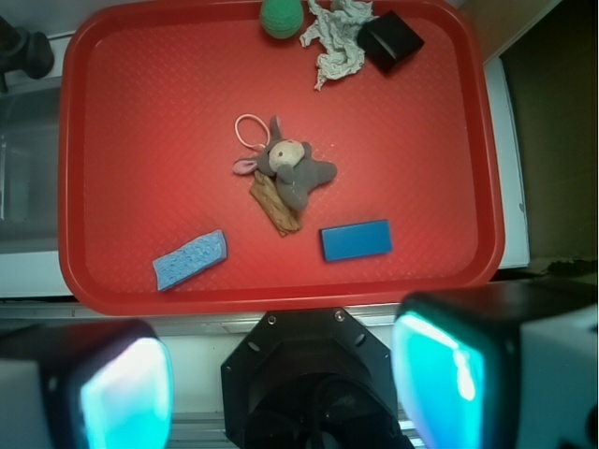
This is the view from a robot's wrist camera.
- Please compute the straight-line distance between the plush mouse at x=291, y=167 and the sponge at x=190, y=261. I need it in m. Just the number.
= 0.119
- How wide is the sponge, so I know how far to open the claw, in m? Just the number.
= 0.027
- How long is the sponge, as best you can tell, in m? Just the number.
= 0.068
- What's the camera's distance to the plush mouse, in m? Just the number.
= 0.264
